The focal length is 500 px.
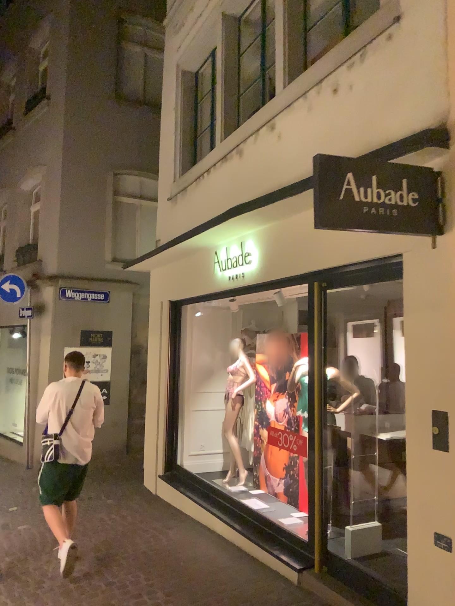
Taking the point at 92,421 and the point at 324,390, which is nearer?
the point at 324,390

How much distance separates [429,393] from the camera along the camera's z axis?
274 cm

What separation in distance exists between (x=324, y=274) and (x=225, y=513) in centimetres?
263

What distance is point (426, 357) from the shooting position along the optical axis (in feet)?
9.10

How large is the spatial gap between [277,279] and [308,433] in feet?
4.13

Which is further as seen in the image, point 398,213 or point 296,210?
point 296,210

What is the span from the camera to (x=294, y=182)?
153 inches

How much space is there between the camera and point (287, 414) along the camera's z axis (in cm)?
457

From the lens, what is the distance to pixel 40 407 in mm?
4234

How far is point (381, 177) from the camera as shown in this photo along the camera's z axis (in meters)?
2.66

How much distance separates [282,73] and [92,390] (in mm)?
3237

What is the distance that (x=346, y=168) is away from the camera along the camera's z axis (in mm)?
2562

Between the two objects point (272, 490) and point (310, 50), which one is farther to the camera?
point (272, 490)

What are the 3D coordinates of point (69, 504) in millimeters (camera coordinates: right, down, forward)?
(-1323, 1744, 4230)

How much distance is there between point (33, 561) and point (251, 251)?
3199mm

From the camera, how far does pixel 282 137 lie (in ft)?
14.0

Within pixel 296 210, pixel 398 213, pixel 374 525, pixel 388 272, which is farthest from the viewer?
pixel 374 525

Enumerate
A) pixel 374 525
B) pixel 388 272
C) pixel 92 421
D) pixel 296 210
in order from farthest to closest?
pixel 92 421, pixel 374 525, pixel 296 210, pixel 388 272

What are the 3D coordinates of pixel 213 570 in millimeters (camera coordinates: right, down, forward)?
(-104, 2160, 3973)

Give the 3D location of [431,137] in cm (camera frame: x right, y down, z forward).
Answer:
(111, -86, 274)

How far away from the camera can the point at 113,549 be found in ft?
14.2

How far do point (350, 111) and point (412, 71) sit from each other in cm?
58

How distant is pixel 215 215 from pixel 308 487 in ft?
7.96
